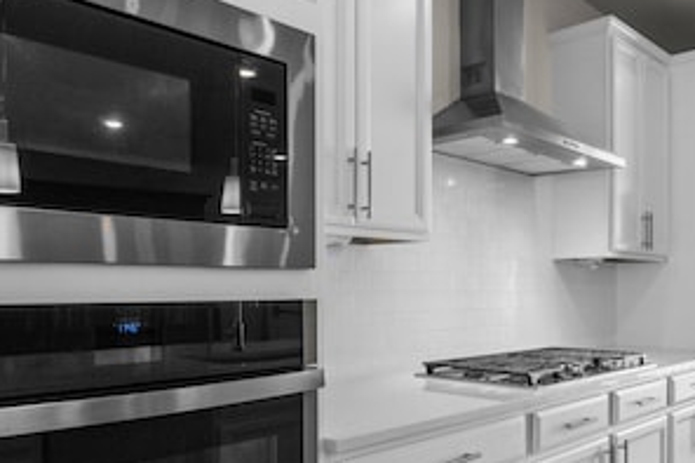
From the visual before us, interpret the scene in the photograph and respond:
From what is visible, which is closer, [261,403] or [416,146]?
[261,403]

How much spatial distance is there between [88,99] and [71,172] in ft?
0.37

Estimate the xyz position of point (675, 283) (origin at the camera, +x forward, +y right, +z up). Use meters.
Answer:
(3.57, 1.78, -0.28)

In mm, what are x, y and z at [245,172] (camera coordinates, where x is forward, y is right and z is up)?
(1318, -174, 99)

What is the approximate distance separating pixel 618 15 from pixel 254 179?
3.29 m

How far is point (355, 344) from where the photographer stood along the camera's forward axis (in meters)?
2.45

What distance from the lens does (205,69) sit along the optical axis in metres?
1.28

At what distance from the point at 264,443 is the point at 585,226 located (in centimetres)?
237

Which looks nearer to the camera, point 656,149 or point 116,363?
point 116,363

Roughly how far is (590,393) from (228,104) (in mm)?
1648

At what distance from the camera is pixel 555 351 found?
2.99m

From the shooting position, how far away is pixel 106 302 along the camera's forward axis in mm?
1139

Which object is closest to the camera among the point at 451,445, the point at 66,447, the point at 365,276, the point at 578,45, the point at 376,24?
the point at 66,447

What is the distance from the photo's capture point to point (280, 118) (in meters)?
1.37

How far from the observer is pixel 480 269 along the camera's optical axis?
298 cm

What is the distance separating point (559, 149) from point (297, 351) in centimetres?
173

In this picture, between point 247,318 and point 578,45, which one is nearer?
point 247,318

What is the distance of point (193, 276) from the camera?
4.10ft

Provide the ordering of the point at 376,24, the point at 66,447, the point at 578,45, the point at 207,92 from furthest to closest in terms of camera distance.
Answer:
the point at 578,45
the point at 376,24
the point at 207,92
the point at 66,447

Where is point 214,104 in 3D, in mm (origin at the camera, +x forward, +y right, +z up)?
(1284, -218, 212)

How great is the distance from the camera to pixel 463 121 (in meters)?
2.48

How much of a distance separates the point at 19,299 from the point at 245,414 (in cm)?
41

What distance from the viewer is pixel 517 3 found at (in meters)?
2.87
